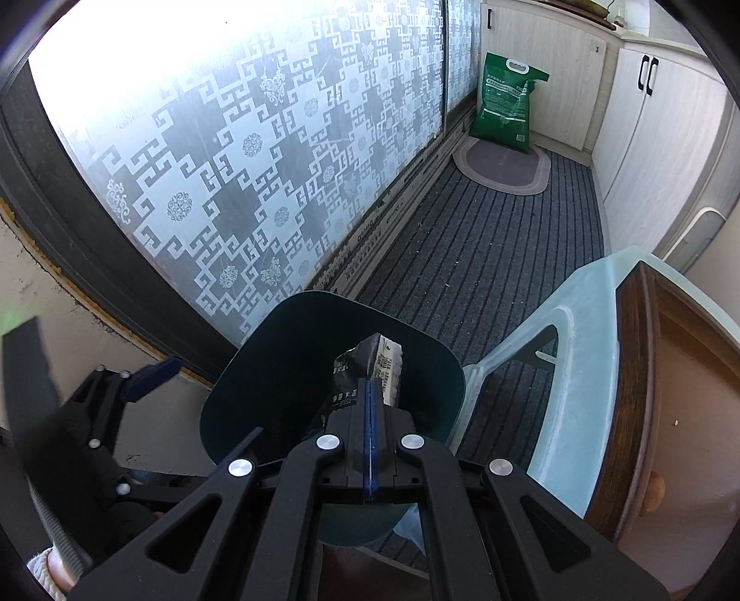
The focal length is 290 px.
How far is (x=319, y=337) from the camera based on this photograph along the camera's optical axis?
37.1 centimetres

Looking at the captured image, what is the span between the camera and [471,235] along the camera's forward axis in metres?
0.71

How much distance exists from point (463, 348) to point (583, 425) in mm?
465

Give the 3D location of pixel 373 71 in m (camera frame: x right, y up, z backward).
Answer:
(0.007, 0.421, -0.366)

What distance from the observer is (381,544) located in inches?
14.82

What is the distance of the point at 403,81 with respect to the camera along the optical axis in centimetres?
46.1

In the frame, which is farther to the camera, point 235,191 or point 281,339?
point 281,339

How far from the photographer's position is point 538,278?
62.5 centimetres

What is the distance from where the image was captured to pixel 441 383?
29.5 centimetres

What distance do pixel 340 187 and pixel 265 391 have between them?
350 millimetres

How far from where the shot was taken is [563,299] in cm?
19.2

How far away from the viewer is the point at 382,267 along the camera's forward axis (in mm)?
681

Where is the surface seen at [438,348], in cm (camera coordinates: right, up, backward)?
(6.8, -3.6, -27.0)

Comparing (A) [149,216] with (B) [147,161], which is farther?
(A) [149,216]

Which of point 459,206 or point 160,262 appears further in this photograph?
point 459,206

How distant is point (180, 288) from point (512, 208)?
2.864 feet

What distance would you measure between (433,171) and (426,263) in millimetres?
355

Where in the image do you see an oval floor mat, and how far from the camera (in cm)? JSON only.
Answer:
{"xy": [502, 168], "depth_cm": 87.6}
